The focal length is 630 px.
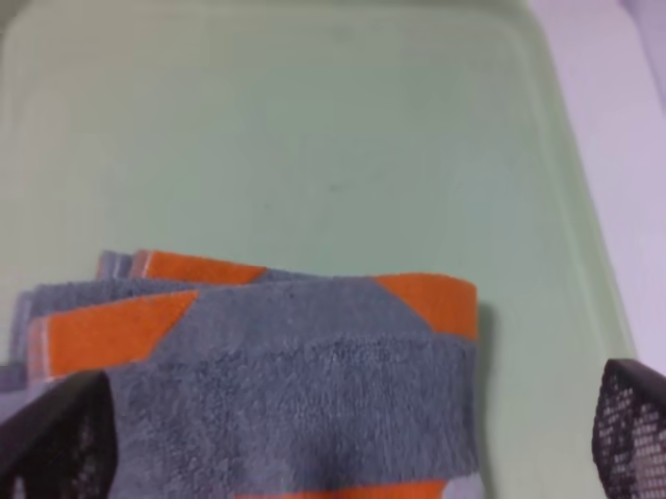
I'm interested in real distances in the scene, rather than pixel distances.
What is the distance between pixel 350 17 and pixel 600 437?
253 mm

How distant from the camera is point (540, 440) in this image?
250 mm

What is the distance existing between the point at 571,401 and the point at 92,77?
243 millimetres

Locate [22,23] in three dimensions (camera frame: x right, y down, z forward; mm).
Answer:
(-136, -99, 279)

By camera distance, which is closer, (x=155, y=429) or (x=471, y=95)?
(x=155, y=429)

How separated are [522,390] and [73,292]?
0.571 ft

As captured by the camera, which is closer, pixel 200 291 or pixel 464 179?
pixel 200 291

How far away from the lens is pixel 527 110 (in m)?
0.312

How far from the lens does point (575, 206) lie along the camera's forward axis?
0.296m

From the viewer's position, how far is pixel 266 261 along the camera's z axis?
259mm

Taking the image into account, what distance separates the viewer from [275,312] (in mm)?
207

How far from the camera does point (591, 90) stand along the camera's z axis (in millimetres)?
324

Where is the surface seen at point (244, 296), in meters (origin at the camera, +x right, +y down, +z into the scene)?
(-0.030, 0.015, 0.209)

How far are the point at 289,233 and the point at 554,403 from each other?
0.419ft

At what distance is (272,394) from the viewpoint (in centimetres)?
20.0

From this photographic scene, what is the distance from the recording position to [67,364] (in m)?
0.195

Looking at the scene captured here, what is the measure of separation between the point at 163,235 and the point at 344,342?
95 millimetres

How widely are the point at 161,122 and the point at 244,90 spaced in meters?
0.040

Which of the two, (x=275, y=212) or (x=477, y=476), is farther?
(x=275, y=212)

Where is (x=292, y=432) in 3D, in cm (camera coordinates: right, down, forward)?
(-1.3, 5.7, 19.7)

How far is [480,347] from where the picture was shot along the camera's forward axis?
261 mm
